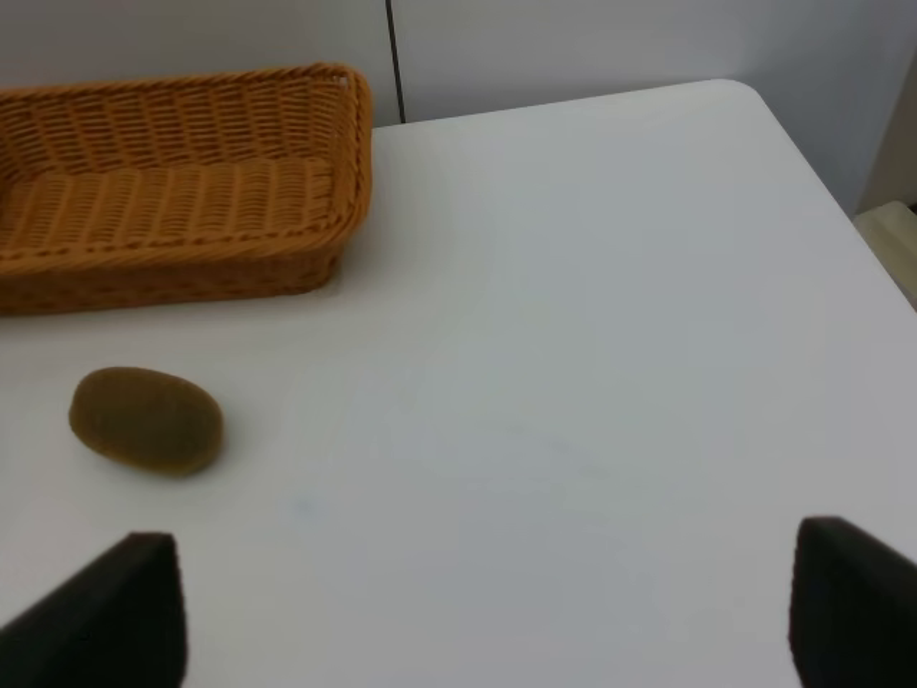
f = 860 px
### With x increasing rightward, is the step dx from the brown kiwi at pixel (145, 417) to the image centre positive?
yes

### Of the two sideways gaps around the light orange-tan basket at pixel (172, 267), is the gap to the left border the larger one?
no

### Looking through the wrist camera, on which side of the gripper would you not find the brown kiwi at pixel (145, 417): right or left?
right

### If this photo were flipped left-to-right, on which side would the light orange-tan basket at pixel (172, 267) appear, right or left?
right

